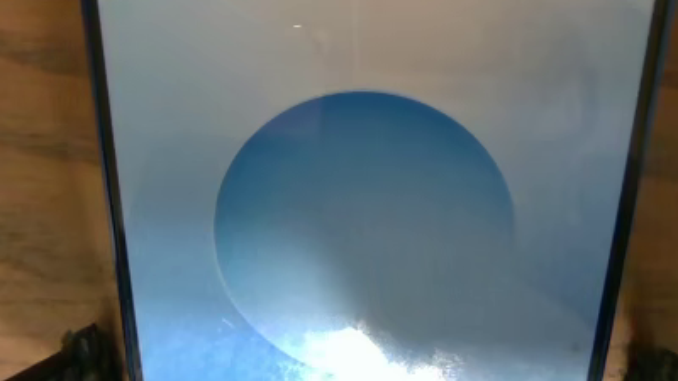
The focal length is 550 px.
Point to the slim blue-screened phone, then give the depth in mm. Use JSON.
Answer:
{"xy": [366, 134], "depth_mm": 75}

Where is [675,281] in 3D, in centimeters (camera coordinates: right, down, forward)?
(5.5, 1.5, 8.7)

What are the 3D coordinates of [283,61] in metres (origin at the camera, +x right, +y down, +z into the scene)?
(-0.007, -0.017, 0.072)

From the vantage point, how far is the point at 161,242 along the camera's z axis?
0.082 meters

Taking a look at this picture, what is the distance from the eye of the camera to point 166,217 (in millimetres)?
81

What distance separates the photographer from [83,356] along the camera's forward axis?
0.095m

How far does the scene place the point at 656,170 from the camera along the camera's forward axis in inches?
3.18

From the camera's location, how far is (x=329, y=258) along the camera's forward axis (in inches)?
3.18

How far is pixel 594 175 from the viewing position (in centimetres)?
7.5

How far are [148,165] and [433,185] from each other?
4.0 centimetres

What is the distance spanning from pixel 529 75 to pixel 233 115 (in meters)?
0.040

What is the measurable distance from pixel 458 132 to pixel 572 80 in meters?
0.016

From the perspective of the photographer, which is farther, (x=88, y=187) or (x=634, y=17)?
(x=88, y=187)

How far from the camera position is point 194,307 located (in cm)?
8.5

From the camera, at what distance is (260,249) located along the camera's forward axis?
81mm

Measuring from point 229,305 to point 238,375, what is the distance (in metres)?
0.012
